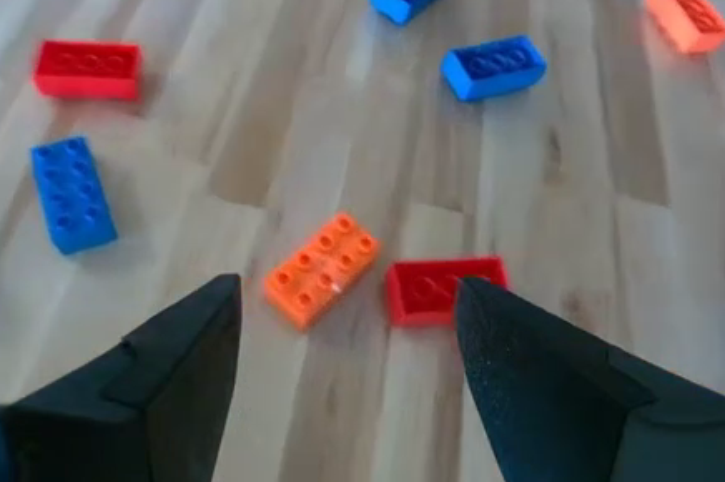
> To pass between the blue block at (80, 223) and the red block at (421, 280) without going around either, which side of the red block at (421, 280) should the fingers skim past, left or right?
left
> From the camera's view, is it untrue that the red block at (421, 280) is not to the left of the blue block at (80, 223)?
no
